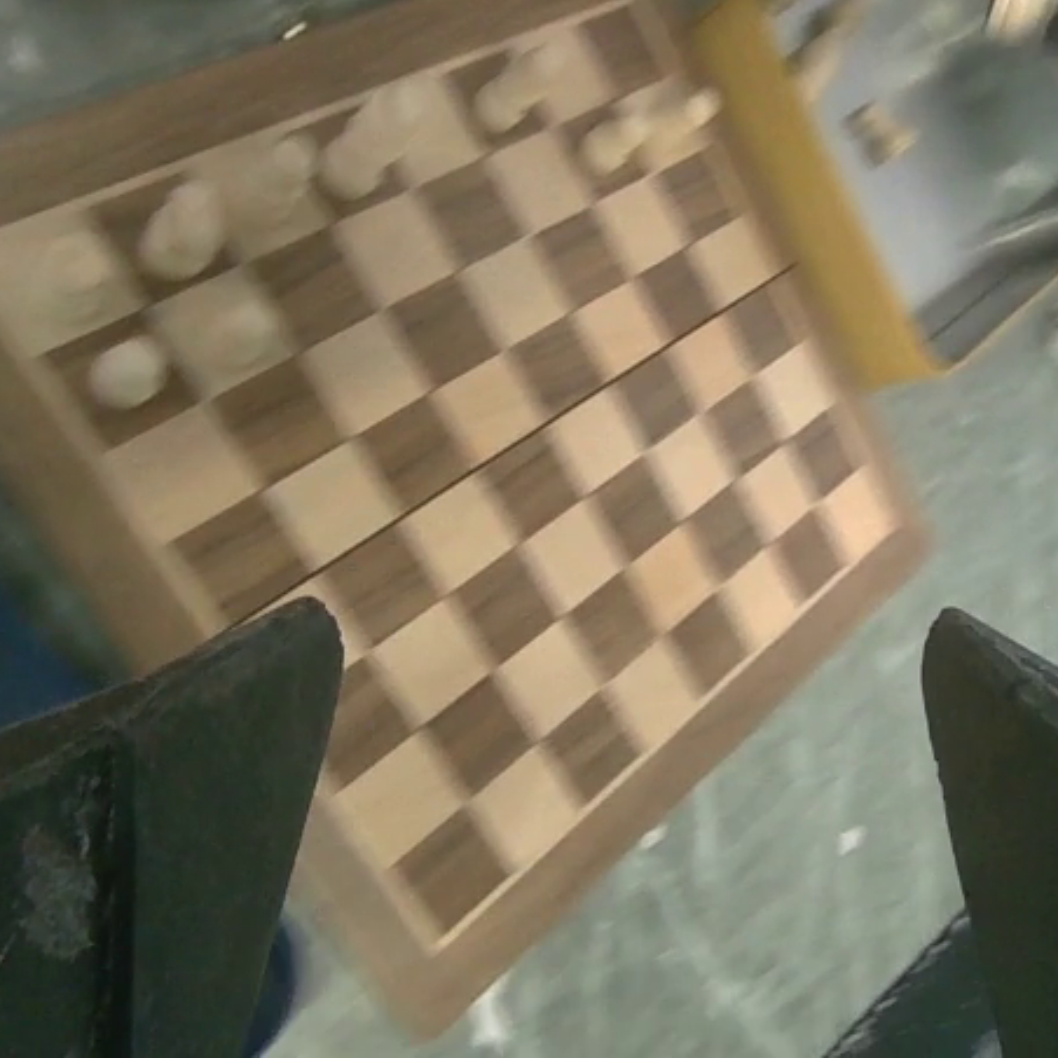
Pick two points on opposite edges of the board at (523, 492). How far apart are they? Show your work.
Actual size ~ 28.5 cm
Edges: (219, 65), (714, 761)
Size in pixels = sqrt((714 - 219)**2 + (761 - 65)**2) = 854 px
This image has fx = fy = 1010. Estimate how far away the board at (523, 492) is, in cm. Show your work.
Distance from the camera = focal length * actual size / size in pixels = 1010 * 28.5 / 854 = 33.7 cm
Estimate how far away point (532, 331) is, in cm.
35.0
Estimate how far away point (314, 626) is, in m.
0.138
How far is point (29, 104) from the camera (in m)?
0.289
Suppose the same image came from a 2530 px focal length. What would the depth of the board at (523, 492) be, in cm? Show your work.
Distance from the camera = focal length * actual size / size in pixels = 2530 * 28.5 / 854 = 84.4 cm
